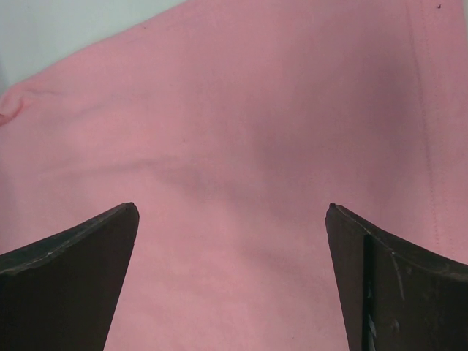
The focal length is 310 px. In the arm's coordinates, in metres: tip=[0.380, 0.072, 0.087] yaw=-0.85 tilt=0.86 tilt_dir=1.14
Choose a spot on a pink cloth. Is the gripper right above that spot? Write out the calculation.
Pink cloth: at (255, 110)
Where the gripper would land: (277, 189)
Offset right in the image: about -0.014 m
Offset up in the image: about 0.054 m
Image right, in the arm's axes = (cos(yaw), sin(yaw)) = (cos(-0.85), sin(-0.85)) = (0.660, -0.751)
Image up, in the arm's axes = (-sin(yaw), cos(yaw)) = (0.751, 0.660)
Move = offset right * image right + offset up * image up = -0.014 * (0.660, -0.751) + 0.054 * (0.751, 0.660) = (0.031, 0.046) m
Target = tip + move = (0.380, 0.072) + (0.031, 0.046) = (0.411, 0.118) m
Length of the move = sqrt(0.031^2 + 0.046^2) = 0.055 m
Lined up (within 0.02 m)? 0.055 >= 0.02, so no
